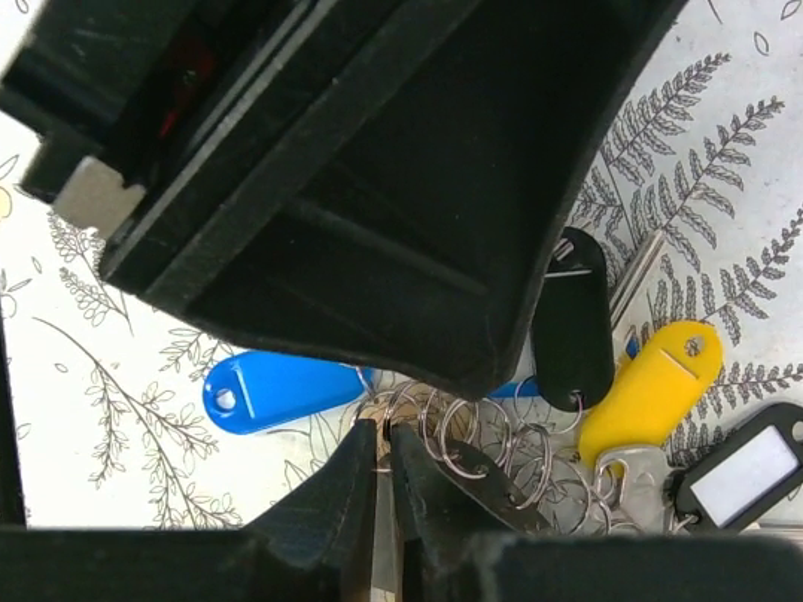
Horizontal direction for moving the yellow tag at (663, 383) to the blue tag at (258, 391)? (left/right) Left.
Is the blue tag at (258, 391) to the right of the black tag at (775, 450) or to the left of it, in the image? Left.
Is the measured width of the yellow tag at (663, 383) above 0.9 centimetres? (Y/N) Y.
